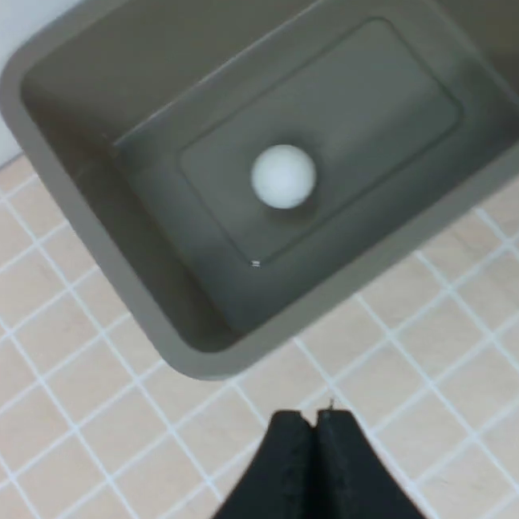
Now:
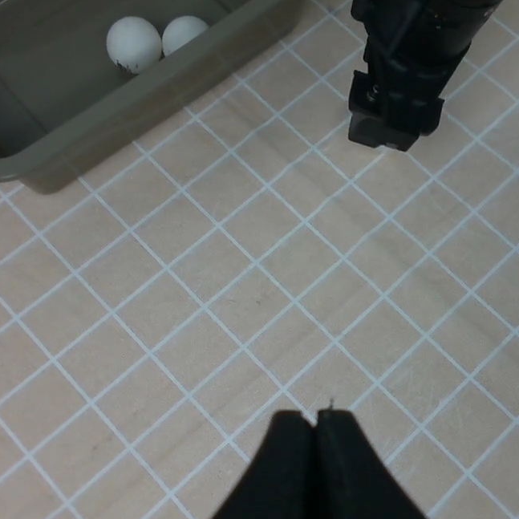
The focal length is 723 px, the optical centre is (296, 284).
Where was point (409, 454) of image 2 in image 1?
out of view
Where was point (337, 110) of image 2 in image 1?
out of view
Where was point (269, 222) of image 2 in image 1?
[491, 385]
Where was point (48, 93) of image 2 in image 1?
[241, 204]
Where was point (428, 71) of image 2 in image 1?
moved
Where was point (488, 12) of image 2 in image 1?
moved
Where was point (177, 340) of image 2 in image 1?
out of view
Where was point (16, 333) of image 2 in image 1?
[209, 498]
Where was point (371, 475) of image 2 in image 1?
on the gripper
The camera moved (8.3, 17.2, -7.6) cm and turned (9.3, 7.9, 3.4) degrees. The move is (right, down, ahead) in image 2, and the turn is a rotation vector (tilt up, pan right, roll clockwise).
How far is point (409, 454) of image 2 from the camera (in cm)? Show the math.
Same point in image 1: out of view, so can't triangulate
Depth by eye ≈ 46.0 cm
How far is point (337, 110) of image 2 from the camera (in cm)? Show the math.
Same point in image 1: out of view, so can't triangulate
Depth by eye ≈ 55.2 cm
